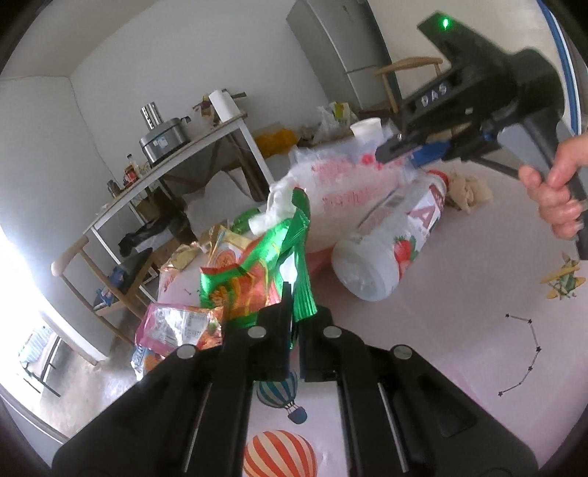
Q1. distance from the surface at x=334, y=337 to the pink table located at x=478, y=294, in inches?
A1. 7.5

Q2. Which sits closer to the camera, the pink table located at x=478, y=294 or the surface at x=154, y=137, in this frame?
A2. pink table located at x=478, y=294

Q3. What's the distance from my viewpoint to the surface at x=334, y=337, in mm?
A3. 74

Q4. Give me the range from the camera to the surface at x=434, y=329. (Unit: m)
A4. 0.167

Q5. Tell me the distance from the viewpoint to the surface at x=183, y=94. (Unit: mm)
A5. 1682

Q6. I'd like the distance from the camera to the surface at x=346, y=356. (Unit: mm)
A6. 65

